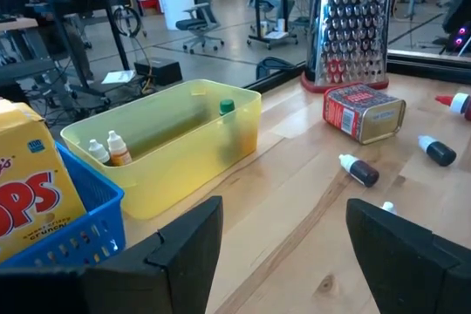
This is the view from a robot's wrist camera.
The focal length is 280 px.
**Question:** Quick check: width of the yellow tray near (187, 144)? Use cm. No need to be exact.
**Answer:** 17 cm

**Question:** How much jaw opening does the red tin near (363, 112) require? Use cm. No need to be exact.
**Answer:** 10 cm

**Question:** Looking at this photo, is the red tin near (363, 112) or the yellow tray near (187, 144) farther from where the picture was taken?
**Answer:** the red tin

